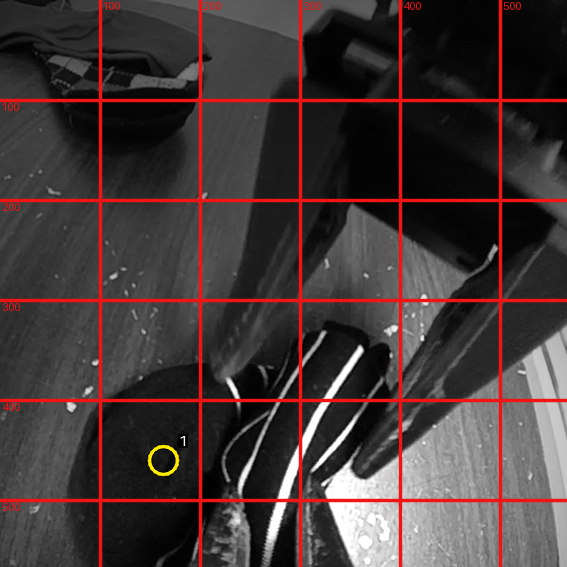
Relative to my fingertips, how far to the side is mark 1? Should be 0.028 m left.
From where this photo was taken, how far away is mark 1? Depth: 0.094 m.
